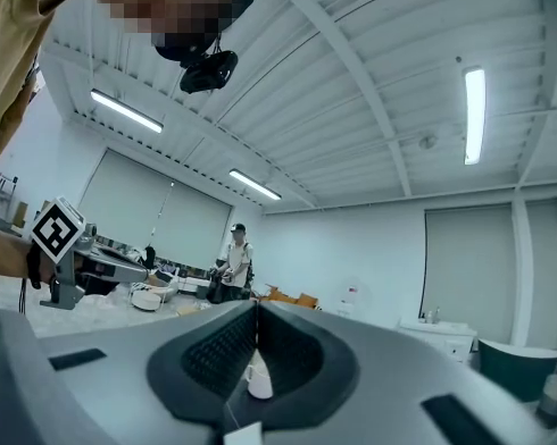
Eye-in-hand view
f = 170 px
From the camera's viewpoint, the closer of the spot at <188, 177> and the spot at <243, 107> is the spot at <243, 107>.
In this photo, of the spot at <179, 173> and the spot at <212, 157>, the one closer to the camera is the spot at <212, 157>.
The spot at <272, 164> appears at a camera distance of 2.81 metres.
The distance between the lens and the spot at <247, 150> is 2.48 metres.
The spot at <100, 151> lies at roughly 2.32 metres from the camera.
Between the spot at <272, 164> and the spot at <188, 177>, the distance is 2.17 metres.
